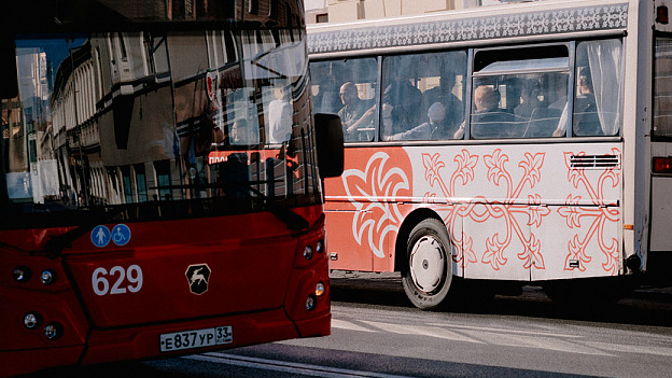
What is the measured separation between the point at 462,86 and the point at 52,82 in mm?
6186

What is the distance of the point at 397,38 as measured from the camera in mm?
13805

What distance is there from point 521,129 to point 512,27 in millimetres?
963

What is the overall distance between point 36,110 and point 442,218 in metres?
6.29

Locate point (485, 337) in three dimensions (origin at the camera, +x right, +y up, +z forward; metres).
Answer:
(1.22, -1.22, 11.28)

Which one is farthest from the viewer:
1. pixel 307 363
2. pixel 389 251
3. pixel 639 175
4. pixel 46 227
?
pixel 389 251

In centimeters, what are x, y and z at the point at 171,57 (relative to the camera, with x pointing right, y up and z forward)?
(-96, 77, 807)

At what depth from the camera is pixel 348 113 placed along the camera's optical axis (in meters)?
14.2

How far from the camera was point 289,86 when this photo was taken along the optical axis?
8584 mm

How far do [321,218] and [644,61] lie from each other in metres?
4.18

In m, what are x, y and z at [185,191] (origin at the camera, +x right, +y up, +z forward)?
(-0.88, -0.01, 8.07)

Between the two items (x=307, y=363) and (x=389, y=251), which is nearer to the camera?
(x=307, y=363)

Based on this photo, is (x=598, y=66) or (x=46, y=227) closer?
(x=46, y=227)

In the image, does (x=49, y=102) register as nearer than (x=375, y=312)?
Yes

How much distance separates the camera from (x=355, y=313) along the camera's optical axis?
13.2 metres

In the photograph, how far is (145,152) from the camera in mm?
7979

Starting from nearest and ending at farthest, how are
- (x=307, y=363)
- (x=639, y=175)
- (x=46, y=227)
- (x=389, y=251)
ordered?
(x=46, y=227)
(x=307, y=363)
(x=639, y=175)
(x=389, y=251)

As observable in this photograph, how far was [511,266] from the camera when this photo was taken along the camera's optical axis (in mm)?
12810

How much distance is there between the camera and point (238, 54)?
27.4 ft

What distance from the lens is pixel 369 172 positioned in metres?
14.0

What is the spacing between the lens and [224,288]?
8223mm

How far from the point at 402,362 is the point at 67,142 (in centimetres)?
321

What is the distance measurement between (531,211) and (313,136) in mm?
4291
